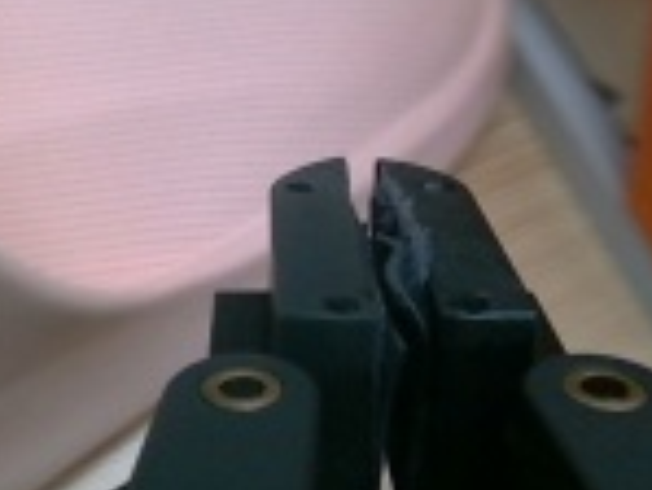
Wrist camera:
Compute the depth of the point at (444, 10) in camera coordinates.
18.5 centimeters

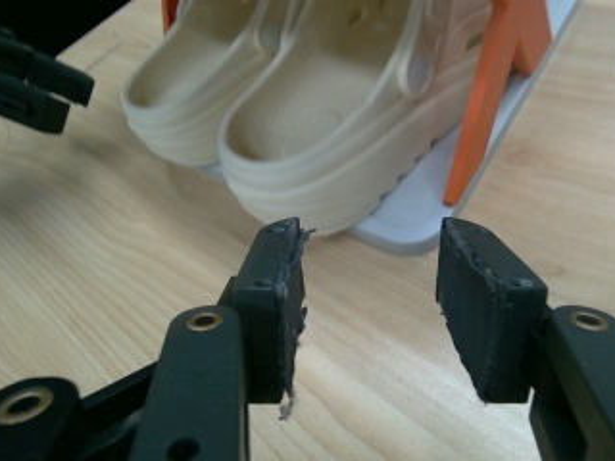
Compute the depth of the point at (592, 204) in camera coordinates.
19.9 centimeters

